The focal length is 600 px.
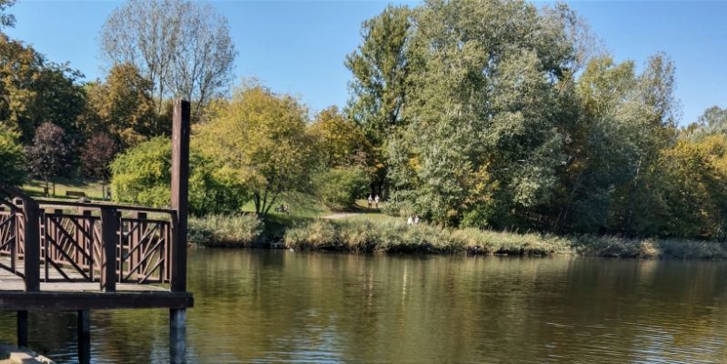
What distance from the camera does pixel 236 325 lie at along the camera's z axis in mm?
15047

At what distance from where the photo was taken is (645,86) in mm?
51781

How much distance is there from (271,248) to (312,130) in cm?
982

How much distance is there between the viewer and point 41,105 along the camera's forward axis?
52375 millimetres

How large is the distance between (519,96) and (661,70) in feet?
76.8

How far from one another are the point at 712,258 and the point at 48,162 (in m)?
52.7

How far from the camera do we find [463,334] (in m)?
15.6

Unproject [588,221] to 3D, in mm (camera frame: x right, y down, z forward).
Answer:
(17801, 3129, 47281)

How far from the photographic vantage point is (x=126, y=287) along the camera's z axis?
10.2 metres

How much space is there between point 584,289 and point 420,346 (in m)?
13.6

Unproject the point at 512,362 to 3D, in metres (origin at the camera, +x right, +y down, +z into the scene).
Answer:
(3.26, 3.96, 13.12)

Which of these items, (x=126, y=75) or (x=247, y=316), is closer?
(x=247, y=316)

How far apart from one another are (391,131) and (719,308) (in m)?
39.6

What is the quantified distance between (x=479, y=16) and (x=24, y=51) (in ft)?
127

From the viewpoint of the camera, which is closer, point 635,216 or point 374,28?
point 635,216

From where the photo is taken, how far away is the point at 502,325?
1695cm

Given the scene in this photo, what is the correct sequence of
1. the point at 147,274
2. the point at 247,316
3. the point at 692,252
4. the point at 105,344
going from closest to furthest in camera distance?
the point at 147,274 < the point at 105,344 < the point at 247,316 < the point at 692,252

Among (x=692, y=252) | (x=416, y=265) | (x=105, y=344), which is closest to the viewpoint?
(x=105, y=344)

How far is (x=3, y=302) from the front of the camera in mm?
8578

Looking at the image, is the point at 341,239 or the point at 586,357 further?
the point at 341,239

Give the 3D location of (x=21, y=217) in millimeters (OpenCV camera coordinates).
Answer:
(-6456, 677, 11273)

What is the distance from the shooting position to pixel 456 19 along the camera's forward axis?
4447cm

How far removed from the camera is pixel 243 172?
1432 inches
